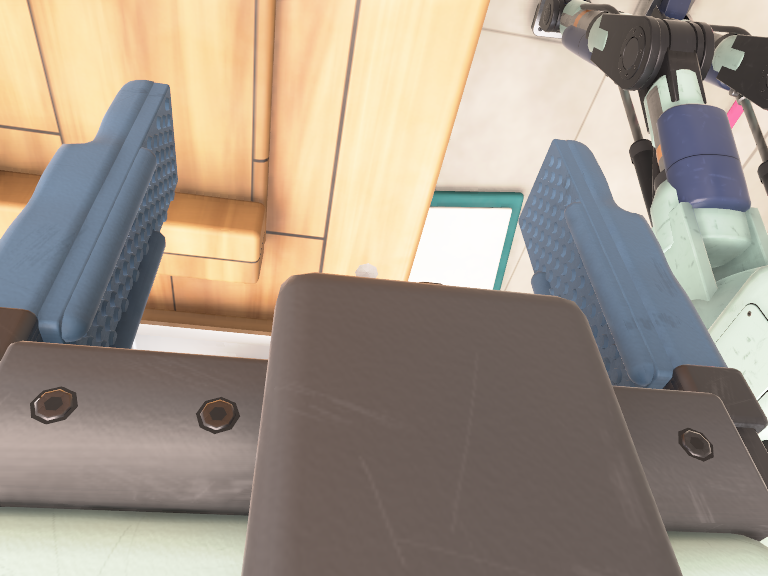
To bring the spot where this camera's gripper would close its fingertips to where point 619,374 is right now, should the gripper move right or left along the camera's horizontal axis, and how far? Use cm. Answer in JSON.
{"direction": "right", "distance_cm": 5.0}

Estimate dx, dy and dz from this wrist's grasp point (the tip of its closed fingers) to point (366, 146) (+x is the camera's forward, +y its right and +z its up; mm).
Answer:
(244, -6, 62)

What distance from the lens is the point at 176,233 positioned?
0.39 m

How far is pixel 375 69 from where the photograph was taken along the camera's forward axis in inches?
14.18

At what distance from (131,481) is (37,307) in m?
0.04

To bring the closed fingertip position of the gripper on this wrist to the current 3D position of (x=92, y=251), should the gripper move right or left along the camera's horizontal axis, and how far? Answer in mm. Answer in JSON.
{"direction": "left", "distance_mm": 42}

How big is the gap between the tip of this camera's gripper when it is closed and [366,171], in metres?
0.26

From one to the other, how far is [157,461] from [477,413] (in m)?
0.04

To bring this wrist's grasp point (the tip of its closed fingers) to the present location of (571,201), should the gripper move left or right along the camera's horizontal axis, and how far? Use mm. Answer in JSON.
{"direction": "right", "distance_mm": 49}

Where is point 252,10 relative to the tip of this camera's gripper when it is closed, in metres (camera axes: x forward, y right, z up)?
(0.167, -0.066, 0.118)

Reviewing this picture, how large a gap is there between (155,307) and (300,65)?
0.854 ft

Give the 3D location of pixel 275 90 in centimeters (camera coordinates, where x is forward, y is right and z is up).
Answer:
(36.8, -6.8, 12.3)

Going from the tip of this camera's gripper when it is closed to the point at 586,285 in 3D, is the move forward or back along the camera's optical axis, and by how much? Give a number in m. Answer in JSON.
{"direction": "back", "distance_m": 0.029}

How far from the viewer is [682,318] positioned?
0.11 meters

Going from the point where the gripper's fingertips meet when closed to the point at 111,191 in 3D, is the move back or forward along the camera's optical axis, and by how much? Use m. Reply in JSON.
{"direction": "back", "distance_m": 0.047}

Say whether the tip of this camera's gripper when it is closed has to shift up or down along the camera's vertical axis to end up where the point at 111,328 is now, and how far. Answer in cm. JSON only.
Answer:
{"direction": "down", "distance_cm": 4.1}

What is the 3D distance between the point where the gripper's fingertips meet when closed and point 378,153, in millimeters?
255

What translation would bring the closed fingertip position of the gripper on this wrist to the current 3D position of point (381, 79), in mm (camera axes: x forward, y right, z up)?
(210, 4, 95)

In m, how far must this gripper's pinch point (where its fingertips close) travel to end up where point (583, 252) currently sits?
0.06

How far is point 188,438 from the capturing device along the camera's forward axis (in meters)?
0.07
